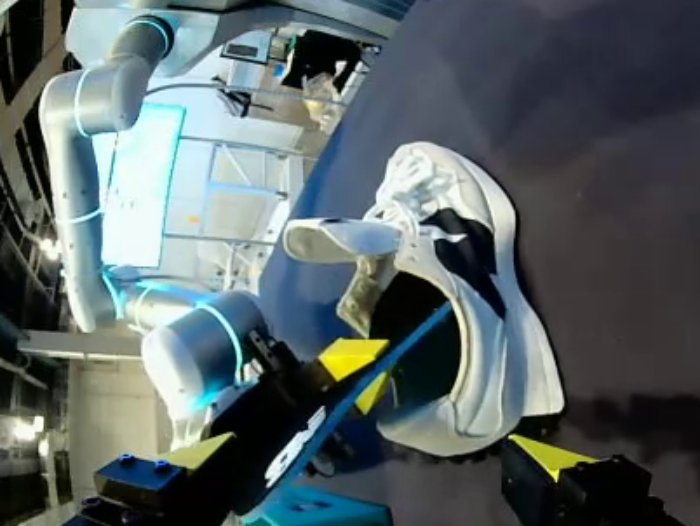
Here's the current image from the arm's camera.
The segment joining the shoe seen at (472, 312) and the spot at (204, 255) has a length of 445.3 centimetres.
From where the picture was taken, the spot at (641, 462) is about 14.5 centimetres away.
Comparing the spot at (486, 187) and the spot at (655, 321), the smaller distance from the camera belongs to the spot at (655, 321).
